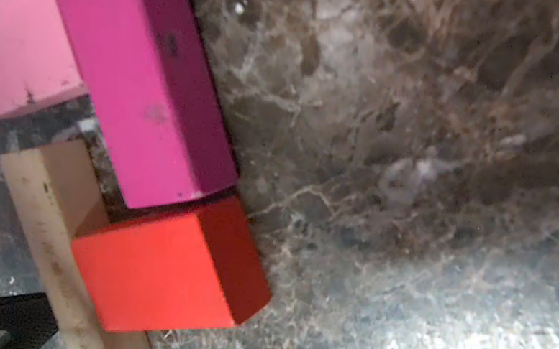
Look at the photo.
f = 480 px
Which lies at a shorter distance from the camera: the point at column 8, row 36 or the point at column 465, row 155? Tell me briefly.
The point at column 465, row 155 sits closer.
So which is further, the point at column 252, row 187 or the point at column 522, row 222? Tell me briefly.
My answer is the point at column 252, row 187.
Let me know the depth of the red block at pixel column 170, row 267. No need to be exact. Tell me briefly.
About 5 in from the camera.
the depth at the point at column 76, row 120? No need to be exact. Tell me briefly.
The camera is 7 in from the point at column 76, row 120.
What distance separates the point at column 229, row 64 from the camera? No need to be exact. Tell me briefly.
Estimated at 5 in.
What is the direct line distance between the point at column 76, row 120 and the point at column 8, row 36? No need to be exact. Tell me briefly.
~1 in
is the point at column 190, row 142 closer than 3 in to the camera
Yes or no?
No
